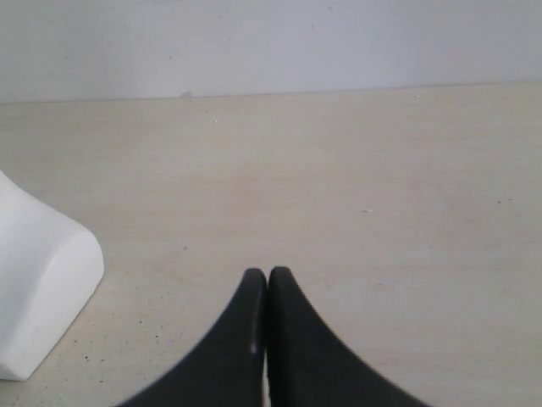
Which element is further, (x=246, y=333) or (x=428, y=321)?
(x=428, y=321)

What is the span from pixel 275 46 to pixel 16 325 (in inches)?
19.87

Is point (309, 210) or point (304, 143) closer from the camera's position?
point (309, 210)

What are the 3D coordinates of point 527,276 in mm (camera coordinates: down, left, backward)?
(73, -210, -345)

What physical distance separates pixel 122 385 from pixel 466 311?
0.258 m

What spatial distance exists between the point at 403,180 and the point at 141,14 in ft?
1.495

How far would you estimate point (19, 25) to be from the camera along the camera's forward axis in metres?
0.660

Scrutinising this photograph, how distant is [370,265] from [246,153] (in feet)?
0.780

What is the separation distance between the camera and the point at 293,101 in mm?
663

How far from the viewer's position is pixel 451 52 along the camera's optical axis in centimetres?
62.1

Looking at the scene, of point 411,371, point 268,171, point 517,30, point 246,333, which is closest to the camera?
point 246,333

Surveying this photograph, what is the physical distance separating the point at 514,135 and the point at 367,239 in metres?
0.276

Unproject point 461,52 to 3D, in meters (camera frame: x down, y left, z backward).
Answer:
(-0.198, -0.282, -0.620)

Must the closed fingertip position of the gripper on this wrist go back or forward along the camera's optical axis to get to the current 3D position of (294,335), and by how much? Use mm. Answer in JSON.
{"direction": "back", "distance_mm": 39}

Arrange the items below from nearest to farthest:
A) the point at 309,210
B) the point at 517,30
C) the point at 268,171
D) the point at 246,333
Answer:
the point at 246,333, the point at 309,210, the point at 268,171, the point at 517,30

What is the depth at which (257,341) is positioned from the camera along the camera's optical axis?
8.0 cm

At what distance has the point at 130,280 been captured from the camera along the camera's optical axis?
373mm

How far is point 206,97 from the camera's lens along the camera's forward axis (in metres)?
0.702

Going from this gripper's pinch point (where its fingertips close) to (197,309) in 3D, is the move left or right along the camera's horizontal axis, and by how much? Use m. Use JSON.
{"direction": "left", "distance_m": 0.058}

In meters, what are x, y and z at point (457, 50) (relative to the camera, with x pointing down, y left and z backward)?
(-0.201, -0.276, -0.619)

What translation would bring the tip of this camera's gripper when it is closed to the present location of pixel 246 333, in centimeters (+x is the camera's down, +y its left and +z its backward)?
(-0.3, 0.4, 3.8)

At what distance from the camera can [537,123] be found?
544 mm

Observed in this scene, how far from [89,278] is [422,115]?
0.467 m

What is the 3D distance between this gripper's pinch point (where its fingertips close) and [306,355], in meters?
0.047

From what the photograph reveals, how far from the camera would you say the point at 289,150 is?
53.8cm

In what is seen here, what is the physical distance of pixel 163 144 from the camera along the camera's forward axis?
1.894 ft

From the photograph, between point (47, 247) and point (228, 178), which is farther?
point (228, 178)
